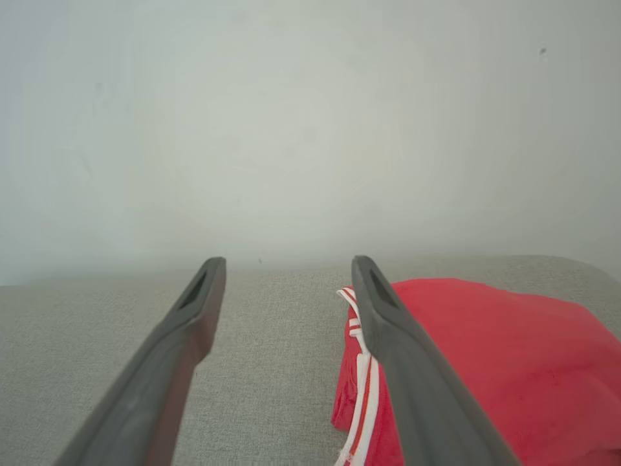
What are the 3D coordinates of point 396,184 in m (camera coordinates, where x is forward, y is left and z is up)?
(0.457, -0.123, 0.069)

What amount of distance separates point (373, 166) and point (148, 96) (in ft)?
1.080

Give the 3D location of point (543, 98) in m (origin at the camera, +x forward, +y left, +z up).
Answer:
(0.372, -0.274, 0.159)

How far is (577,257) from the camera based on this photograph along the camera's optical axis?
0.485 metres

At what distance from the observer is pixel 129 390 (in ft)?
0.201

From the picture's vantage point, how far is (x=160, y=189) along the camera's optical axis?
0.513 m

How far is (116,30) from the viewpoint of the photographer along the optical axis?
37.9 centimetres

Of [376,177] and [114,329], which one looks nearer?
[114,329]

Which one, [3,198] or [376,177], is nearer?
[376,177]

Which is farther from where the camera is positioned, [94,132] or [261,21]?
[94,132]

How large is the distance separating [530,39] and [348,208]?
0.956 ft

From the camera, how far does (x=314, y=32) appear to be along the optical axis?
361 mm

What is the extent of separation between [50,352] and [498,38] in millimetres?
609

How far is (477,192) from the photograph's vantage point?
1.474 ft

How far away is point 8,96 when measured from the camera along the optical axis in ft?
1.473

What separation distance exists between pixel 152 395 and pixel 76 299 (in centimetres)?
46.7

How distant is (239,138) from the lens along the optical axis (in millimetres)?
446
